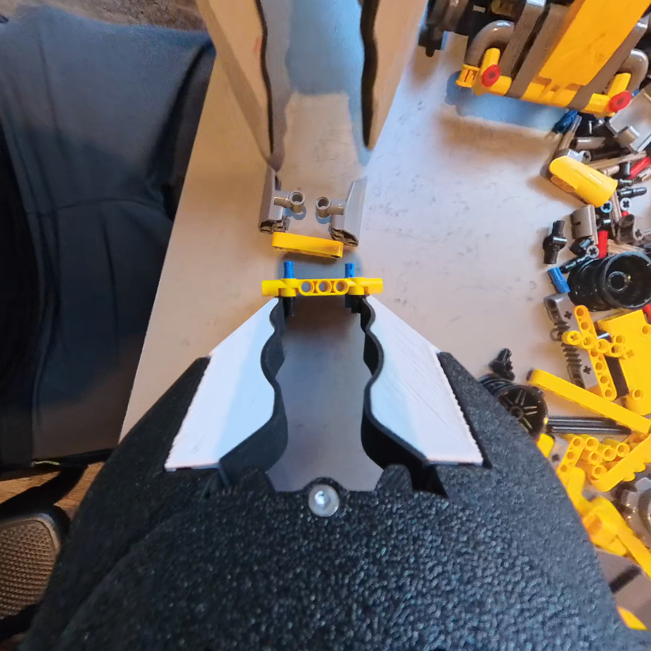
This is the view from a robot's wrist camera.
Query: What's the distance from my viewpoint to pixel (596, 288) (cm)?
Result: Around 14.5 cm.
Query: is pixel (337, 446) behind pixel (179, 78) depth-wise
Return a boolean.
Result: False
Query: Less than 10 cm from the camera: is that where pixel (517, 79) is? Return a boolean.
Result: False
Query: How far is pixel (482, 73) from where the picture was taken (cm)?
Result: Maybe 13.3 cm.
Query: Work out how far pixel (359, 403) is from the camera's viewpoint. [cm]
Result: 15.6 cm from the camera.
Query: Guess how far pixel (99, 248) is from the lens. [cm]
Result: Looks like 25.3 cm.
